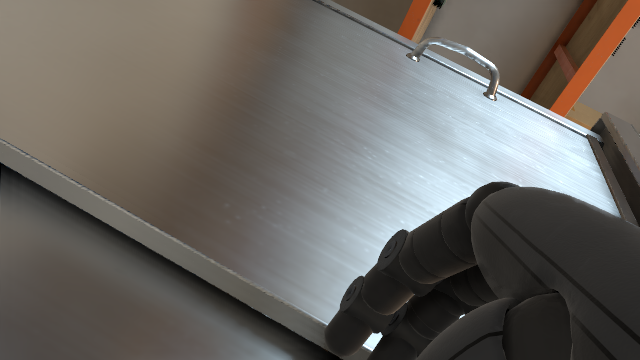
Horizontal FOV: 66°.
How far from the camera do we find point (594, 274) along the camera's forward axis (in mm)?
76

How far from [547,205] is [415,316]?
0.304 ft

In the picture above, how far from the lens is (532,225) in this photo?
0.324 ft

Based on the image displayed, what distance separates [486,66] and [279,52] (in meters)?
0.31

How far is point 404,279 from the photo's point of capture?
0.17m

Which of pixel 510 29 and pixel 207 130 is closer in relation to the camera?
pixel 207 130

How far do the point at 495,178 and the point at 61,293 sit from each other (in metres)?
0.37

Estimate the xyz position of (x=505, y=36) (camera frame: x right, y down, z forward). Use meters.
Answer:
(0.605, -0.468, 1.594)

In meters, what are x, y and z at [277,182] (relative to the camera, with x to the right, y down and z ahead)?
(-0.028, 0.002, 0.319)

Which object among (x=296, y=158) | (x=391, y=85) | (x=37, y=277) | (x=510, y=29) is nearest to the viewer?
(x=37, y=277)

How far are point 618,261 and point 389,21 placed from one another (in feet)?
5.64

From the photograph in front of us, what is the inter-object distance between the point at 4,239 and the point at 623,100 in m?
1.76

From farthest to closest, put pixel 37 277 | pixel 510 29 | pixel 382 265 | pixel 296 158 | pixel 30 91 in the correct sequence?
1. pixel 510 29
2. pixel 296 158
3. pixel 30 91
4. pixel 37 277
5. pixel 382 265

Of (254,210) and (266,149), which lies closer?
(254,210)

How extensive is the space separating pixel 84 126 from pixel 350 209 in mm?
172

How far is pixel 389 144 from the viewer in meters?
0.43

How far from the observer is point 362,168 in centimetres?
37.8

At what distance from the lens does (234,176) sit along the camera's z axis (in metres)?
0.31

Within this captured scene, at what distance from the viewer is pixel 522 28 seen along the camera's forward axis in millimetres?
1568

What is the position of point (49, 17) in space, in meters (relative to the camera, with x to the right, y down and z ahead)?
(-0.211, -0.127, 0.382)

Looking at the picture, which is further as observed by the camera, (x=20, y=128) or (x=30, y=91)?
(x=30, y=91)

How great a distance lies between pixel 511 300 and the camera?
0.292 feet

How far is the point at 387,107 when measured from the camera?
50.2cm
